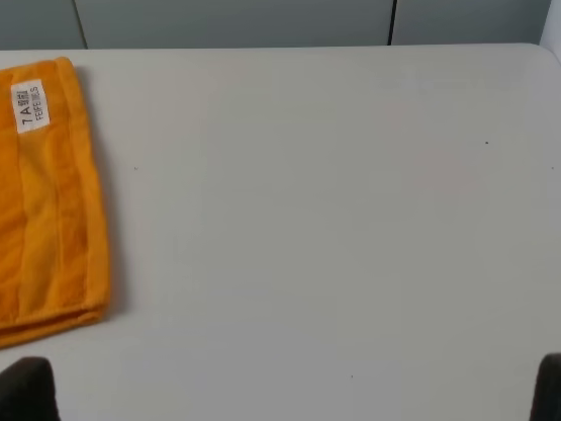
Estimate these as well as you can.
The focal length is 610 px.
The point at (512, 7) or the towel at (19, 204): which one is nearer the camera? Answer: the towel at (19, 204)
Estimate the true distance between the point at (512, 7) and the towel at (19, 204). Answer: 561 millimeters
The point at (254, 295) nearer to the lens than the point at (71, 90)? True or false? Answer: true
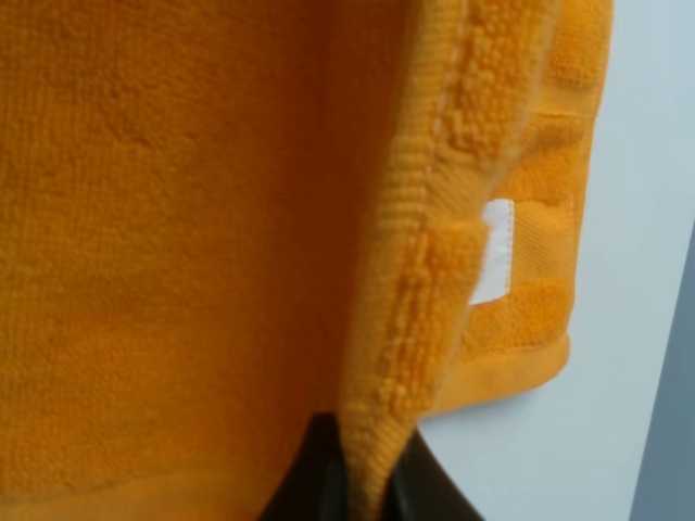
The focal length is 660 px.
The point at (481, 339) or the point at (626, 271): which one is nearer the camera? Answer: the point at (481, 339)
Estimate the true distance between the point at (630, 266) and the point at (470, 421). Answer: 80 millimeters
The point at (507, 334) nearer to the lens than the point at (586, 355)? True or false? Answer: true
